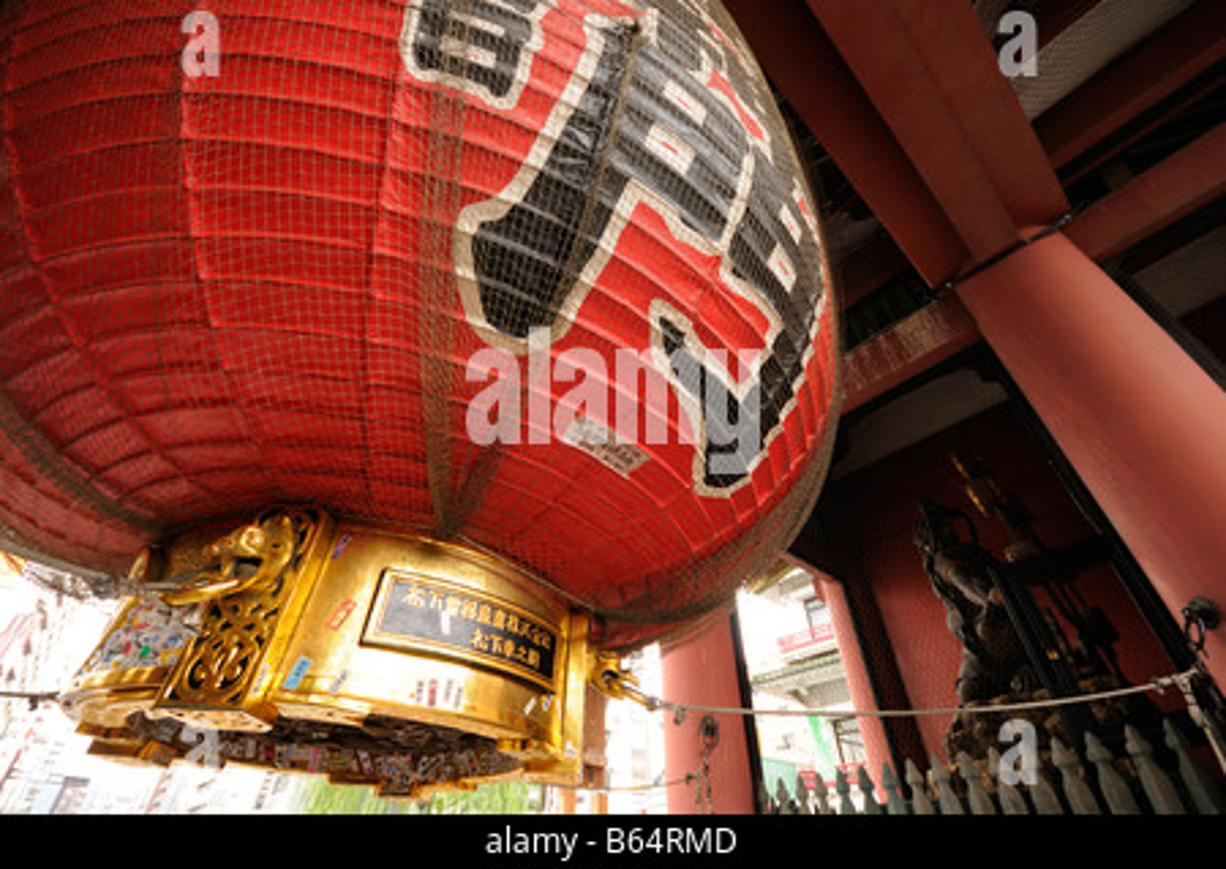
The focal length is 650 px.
> Would you mind estimating how wide the lantern suspension cord at (889, 715) is? [m]
0.02 m.
> how long is the gold metal lantern base actually, not in the image
[m]
1.53 m.
> Which of these is closer to the viewer: the gold metal lantern base or the lantern suspension cord at (889, 715)?
The gold metal lantern base.
